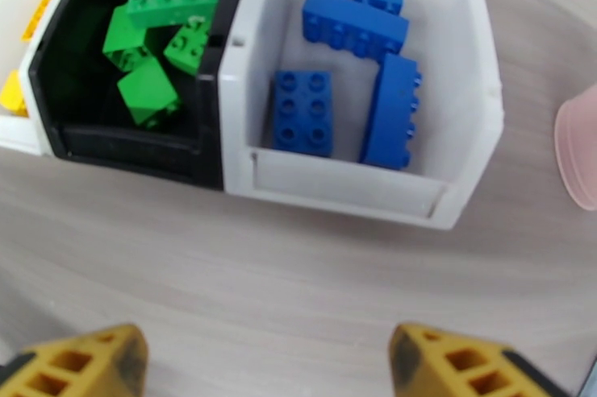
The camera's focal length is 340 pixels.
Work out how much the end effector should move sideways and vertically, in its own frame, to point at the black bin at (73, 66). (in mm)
left 126 millimetres and up 67 millimetres
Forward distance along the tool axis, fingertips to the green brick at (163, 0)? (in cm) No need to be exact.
around 14 centimetres
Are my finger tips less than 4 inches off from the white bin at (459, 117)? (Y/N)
N
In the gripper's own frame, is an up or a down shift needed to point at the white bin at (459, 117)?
up
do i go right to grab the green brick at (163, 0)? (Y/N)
N
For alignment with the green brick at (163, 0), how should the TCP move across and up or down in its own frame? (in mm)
left 66 millimetres and up 100 millimetres
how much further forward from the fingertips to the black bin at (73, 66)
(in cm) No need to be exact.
around 13 centimetres
